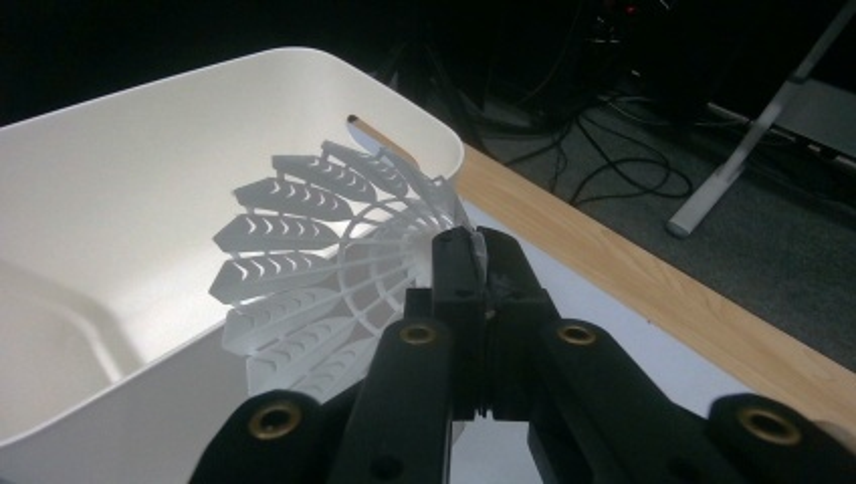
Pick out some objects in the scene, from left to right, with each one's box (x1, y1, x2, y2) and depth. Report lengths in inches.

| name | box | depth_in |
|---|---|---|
| white plastic bin | [0, 48, 462, 484] | 11.6 |
| black cable | [474, 113, 567, 139] | 62.5 |
| black cable | [549, 123, 571, 194] | 60.5 |
| black cable | [567, 113, 692, 208] | 61.7 |
| white metal stand leg | [666, 0, 856, 238] | 53.2 |

